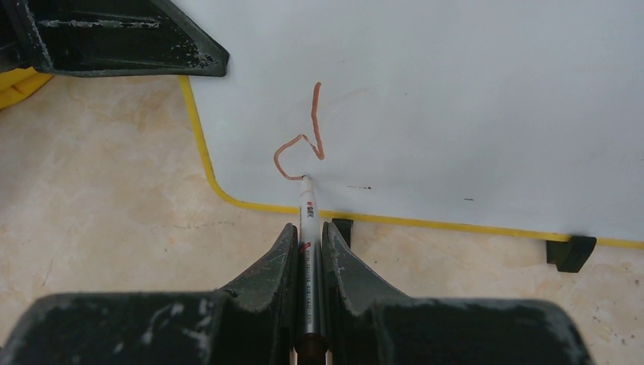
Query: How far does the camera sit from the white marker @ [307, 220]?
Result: 15.7 centimetres
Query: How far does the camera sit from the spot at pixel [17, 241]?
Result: 26.6 centimetres
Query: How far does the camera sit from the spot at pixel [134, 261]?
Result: 25.5 centimetres
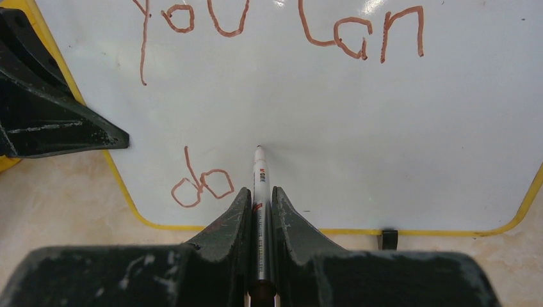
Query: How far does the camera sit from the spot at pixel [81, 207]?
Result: 33.3 centimetres
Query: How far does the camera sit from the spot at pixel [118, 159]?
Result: 24.6 centimetres
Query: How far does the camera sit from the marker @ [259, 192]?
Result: 14.6 centimetres
